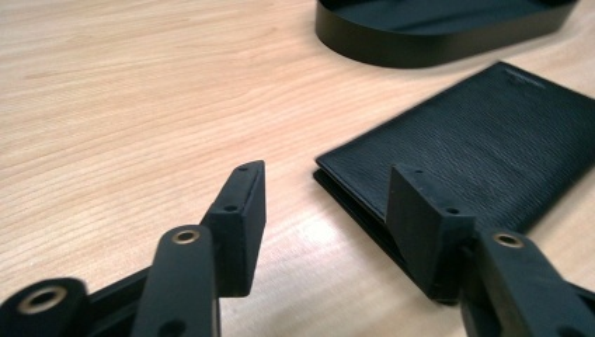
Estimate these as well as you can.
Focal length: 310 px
> Along the viewing direction, how far away is pixel (448, 277)?
7.4 cm
> How much farther than pixel (369, 291) is pixel (432, 86) from the camera?
11.1 cm
> How long would a straight line from pixel (369, 291) to pixel (87, 245) be?
13.3 cm
> Between pixel (538, 243) and pixel (237, 58), which is nearer the lens?
pixel (538, 243)
> Depth of pixel (103, 17) from the viewer?
31.6 cm
